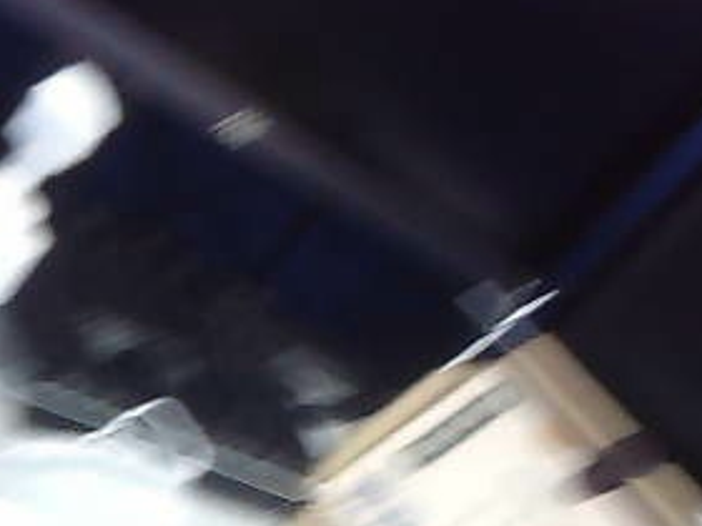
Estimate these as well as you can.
Question: What's the depth to the surface at column 199, row 507?
Answer: ~53.3 cm

Question: Camera distance of the surface at column 171, row 346?
Answer: ~53.9 cm

Question: Distance from camera to the surface at column 284, row 31: does it exceed 130 cm?
Answer: no

Question: depth from camera for the surface at column 648, row 457
Answer: ~56.2 cm

Question: How far is it from the surface at column 56, row 314 over to the surface at column 199, row 507?
Answer: ~12.2 cm

Question: From the camera, how far is the surface at column 61, row 86?
Answer: ~27.9 cm

Question: How far into the scene is the surface at column 36, row 144, counting from the camera?
Answer: ~28.2 cm

